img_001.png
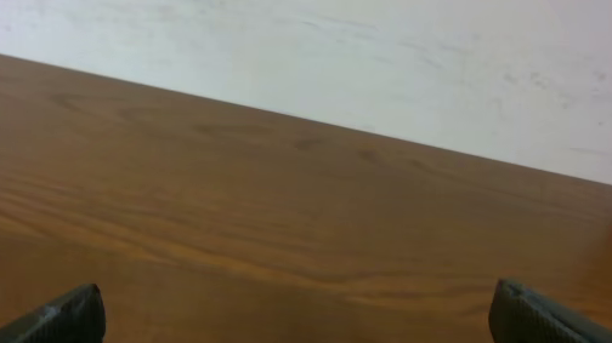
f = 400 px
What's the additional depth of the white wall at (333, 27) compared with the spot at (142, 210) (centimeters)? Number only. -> 18.9
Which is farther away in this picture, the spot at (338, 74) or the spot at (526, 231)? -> spot at (338, 74)
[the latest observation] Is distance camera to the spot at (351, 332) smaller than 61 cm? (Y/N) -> Y
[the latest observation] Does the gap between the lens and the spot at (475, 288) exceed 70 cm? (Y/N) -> N
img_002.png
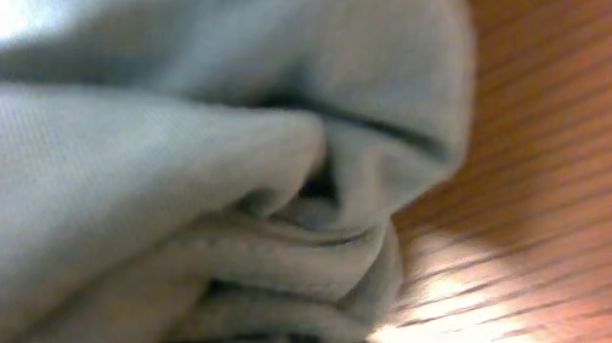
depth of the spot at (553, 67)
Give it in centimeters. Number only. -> 7.3
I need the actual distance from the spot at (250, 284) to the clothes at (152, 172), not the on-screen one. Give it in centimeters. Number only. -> 2.7
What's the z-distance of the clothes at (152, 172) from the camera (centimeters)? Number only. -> 5.8
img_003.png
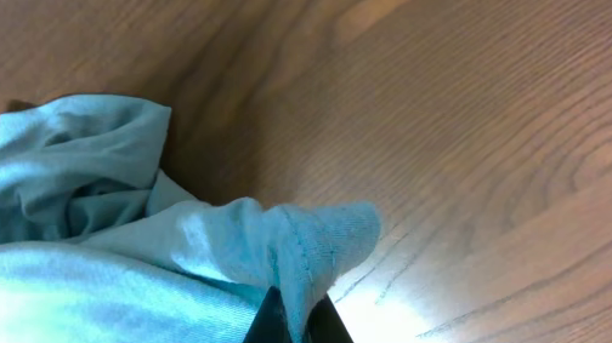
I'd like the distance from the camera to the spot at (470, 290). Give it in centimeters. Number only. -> 30.0
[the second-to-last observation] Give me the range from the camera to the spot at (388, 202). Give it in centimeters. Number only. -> 7.7
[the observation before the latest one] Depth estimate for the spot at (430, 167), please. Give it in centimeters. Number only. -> 7.5
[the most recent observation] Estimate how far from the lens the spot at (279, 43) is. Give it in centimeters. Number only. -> 26.8
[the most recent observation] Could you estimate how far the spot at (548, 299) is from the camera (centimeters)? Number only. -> 30.2
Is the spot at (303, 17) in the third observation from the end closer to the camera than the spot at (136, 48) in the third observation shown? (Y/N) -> N
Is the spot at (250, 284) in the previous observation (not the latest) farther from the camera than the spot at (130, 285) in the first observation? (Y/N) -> N
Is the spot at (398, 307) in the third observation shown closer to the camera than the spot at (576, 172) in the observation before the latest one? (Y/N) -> N
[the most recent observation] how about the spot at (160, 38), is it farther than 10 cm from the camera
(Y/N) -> Y
